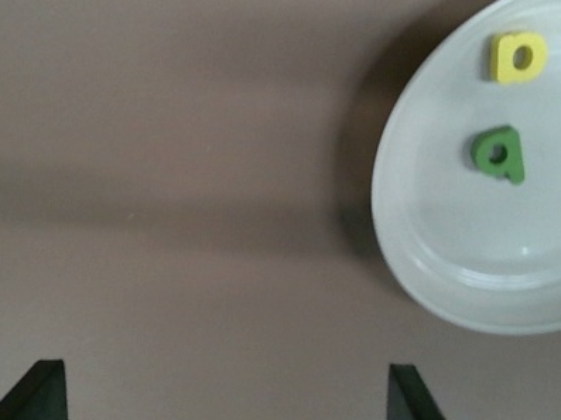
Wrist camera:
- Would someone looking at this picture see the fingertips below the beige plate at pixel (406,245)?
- Yes
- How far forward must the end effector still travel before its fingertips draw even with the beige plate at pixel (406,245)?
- Around 5.3 inches
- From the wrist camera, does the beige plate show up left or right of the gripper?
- Right
